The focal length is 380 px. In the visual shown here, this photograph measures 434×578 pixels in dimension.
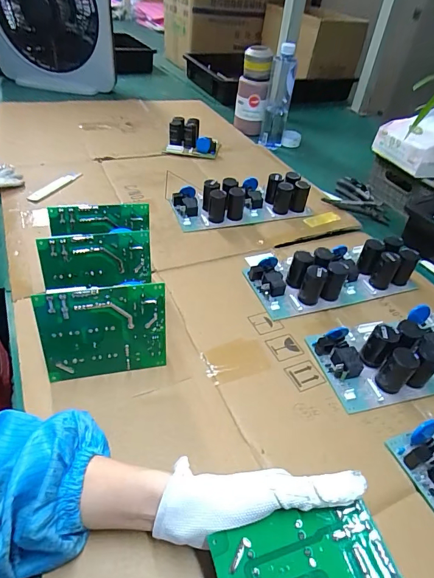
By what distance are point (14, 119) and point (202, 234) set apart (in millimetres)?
718

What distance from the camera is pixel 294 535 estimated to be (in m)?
0.258

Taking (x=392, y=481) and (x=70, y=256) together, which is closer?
(x=392, y=481)

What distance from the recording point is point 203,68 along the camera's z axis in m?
1.390

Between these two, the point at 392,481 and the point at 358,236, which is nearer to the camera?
the point at 392,481

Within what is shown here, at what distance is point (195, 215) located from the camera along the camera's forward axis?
0.694 m

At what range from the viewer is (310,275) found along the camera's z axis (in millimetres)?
529

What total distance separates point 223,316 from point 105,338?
0.175m

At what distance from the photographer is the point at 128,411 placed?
40.0 cm

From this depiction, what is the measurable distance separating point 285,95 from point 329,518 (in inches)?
41.75

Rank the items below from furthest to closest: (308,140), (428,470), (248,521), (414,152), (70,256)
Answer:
(308,140) > (414,152) > (70,256) > (428,470) > (248,521)

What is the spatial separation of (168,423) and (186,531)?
0.129 meters

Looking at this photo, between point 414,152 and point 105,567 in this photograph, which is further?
point 414,152

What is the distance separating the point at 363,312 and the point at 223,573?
1.328 feet

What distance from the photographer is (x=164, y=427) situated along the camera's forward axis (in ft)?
1.272

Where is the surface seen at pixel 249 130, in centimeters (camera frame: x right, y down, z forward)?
(9.5, -46.1, 111.1)

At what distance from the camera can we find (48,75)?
125.5 cm

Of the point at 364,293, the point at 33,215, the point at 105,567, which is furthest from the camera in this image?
the point at 33,215

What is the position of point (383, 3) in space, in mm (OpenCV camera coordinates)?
(548, -942, 1272)

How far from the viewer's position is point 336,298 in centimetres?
55.9

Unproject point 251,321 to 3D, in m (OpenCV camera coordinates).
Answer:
(0.047, 0.044, 0.519)

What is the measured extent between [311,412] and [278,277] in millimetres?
207

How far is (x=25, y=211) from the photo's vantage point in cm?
65.8
